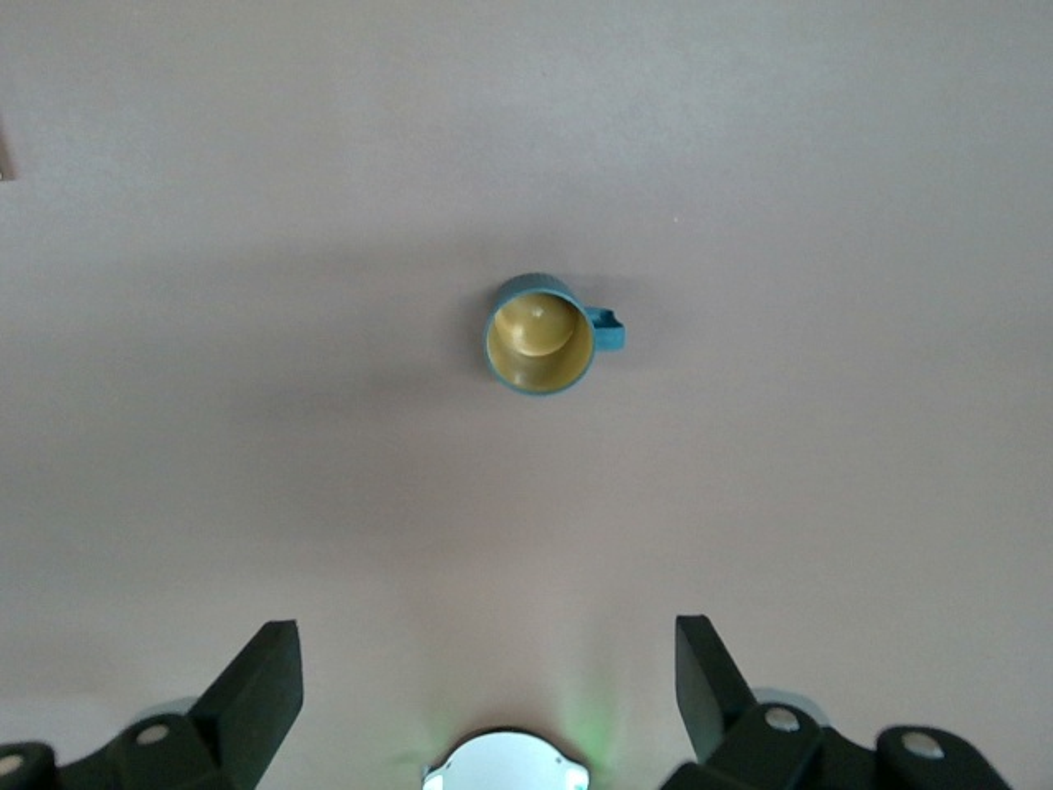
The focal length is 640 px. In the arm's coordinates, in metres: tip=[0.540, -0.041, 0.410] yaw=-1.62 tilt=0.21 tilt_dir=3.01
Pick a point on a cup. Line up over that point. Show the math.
Cup: pixel (543, 338)
Spot straight below the gripper: (520, 316)
Error right in the picture ≈ 0.020 m
Error up in the picture ≈ -0.018 m
Picture right, in the arm's axes = (cos(yaw), sin(yaw)) = (cos(-1.62), sin(-1.62)) = (-0.049, -0.999)
Picture up, in the arm's axes = (-sin(yaw), cos(yaw)) = (0.999, -0.049)
Move = error right × picture right + error up × picture up = 0.020 × (-0.049, -0.999) + (-0.018) × (0.999, -0.049) = (-0.019, -0.019) m
Goal = tip + move = (0.540, -0.041) + (-0.019, -0.019) = (0.521, -0.060) m
Distance to move = √((-0.019)² + (-0.019)²) = 0.027 m
Lined up before moving (within 0.02 m)? 0.027 ≥ 0.02, so no
